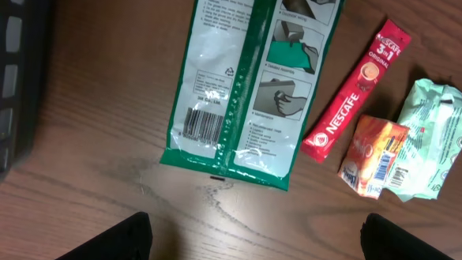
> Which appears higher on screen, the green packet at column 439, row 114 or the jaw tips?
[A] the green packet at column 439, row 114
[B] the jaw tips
[A]
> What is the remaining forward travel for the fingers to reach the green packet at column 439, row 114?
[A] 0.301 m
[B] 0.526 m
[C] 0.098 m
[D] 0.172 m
[D]
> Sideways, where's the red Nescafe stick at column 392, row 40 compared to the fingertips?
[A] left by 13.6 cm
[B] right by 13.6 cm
[B]
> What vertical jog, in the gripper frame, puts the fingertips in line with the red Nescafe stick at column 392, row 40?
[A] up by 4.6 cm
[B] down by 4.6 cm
[A]
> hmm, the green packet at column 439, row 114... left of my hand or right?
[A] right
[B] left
[A]
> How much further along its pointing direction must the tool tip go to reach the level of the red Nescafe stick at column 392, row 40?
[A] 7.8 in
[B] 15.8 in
[A]
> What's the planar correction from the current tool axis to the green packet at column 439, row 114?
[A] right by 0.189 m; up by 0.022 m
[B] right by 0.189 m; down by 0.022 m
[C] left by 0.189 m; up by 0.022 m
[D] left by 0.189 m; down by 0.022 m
[B]
